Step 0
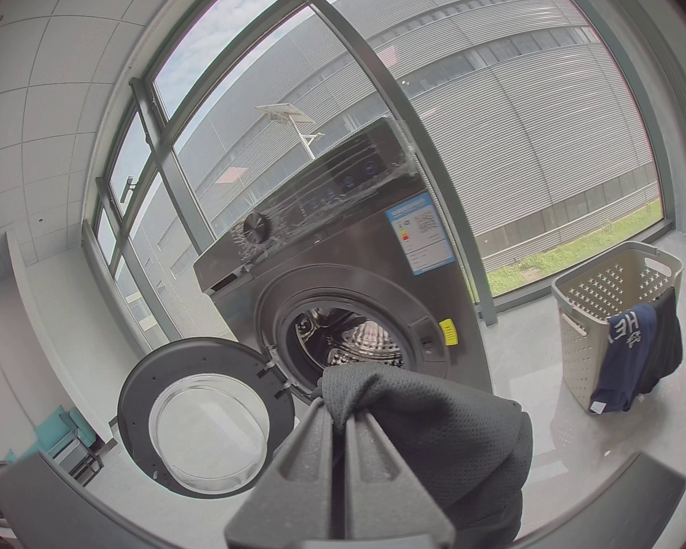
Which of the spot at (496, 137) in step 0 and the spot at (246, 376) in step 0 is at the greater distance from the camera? the spot at (496, 137) in step 0
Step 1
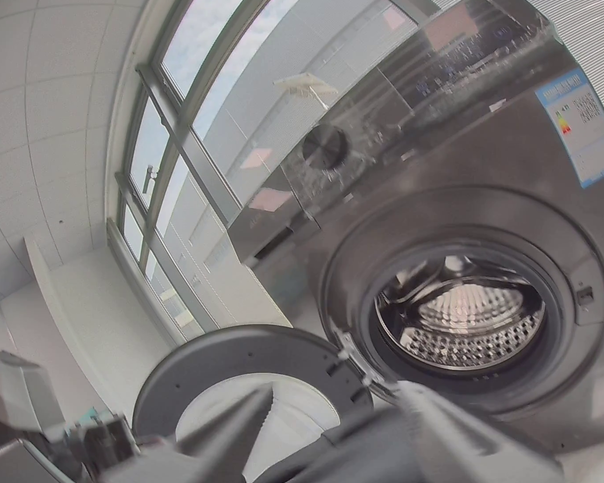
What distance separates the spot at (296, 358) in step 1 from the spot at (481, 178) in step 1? about 36.5 centimeters
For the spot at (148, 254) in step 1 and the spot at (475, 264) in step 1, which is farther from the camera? the spot at (148, 254) in step 1
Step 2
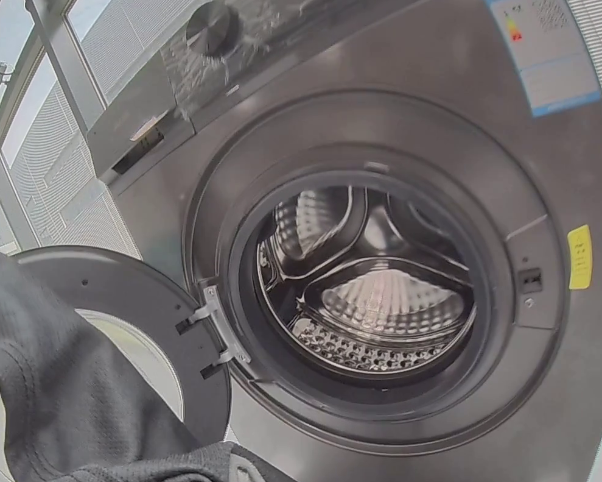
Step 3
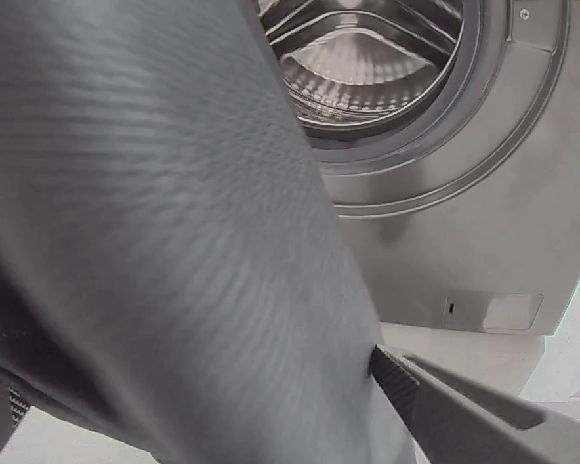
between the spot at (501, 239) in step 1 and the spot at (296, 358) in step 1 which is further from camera the spot at (296, 358) in step 1
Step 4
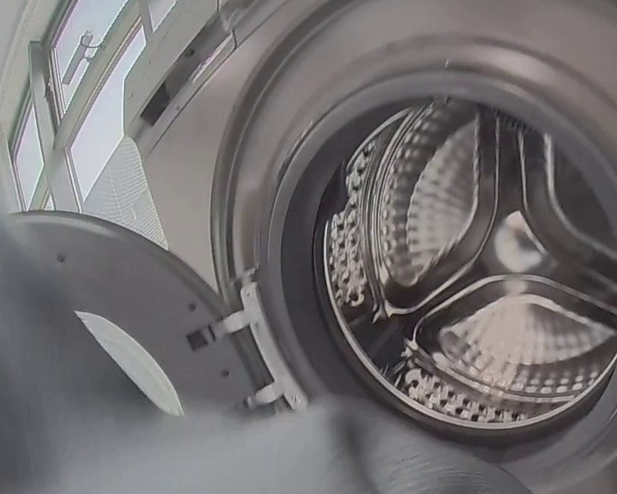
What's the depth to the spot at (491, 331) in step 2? about 29.7 centimeters
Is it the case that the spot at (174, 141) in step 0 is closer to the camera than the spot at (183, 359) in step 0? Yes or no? no
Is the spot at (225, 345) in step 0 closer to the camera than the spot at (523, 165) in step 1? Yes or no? no
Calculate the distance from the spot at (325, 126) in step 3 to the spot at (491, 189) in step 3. about 20.5 centimeters
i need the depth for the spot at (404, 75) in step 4 about 25.0 centimeters
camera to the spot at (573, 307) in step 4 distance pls about 42.7 centimeters
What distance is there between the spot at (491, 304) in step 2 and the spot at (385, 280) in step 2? about 34.7 centimeters
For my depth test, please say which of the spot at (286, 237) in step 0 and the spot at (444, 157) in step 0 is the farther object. the spot at (444, 157) in step 0
